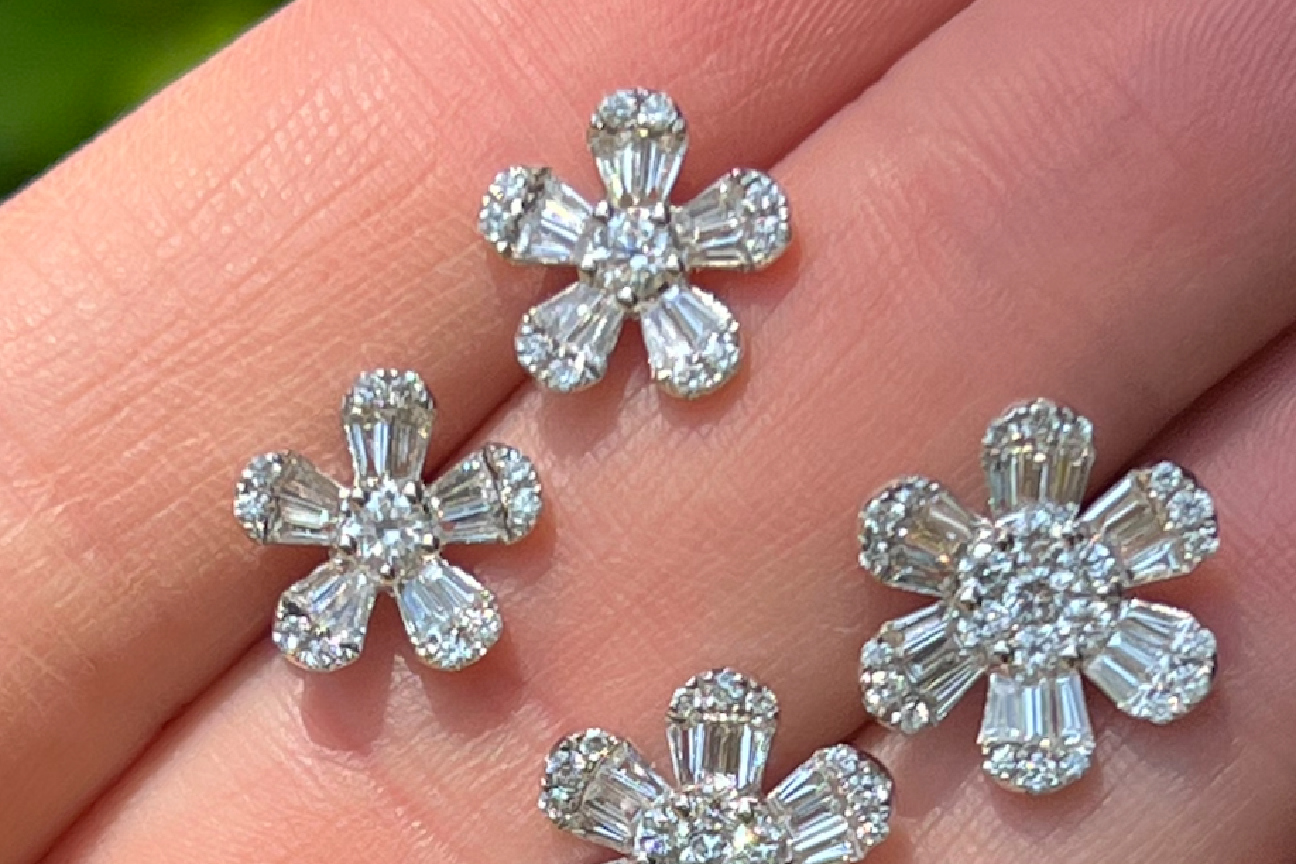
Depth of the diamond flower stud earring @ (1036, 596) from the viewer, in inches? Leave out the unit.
5.2
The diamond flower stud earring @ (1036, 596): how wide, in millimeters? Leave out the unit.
13
